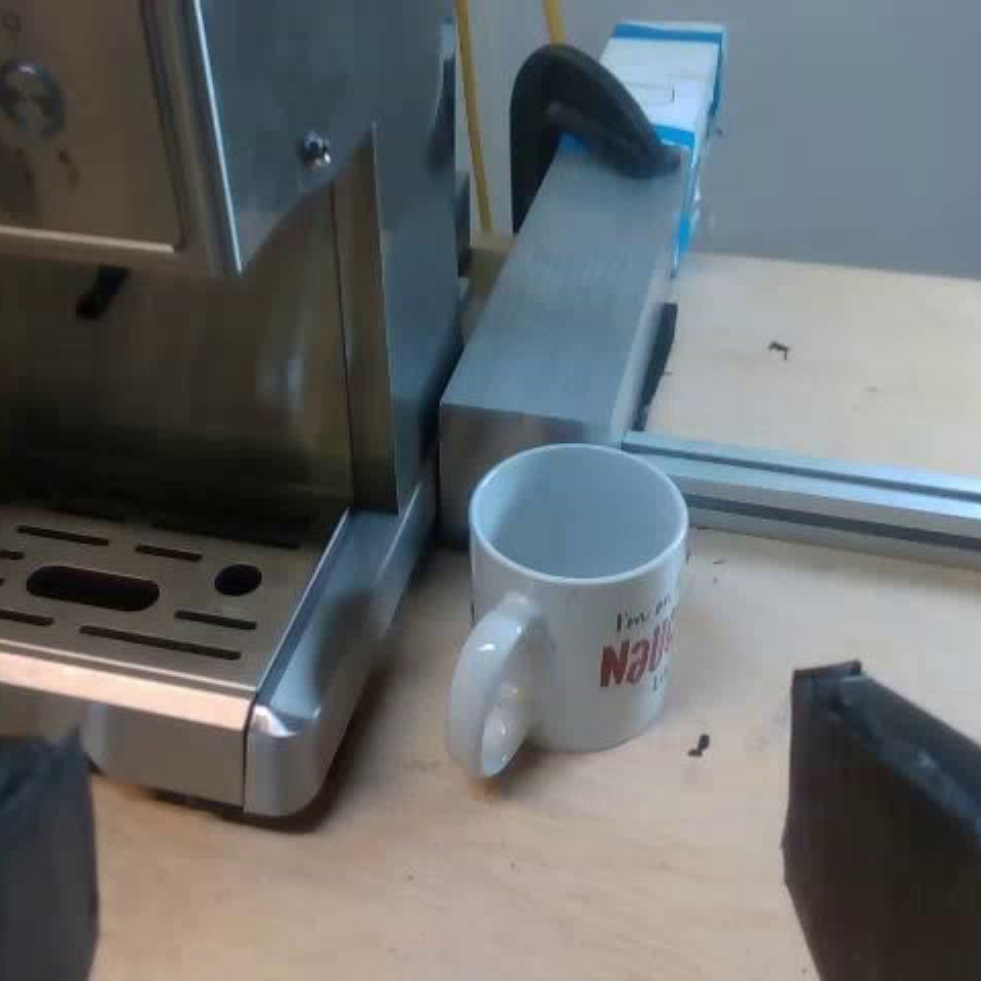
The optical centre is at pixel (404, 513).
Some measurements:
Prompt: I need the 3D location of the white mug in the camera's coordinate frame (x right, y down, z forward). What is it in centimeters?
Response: (7.0, 0.6, 51.3)

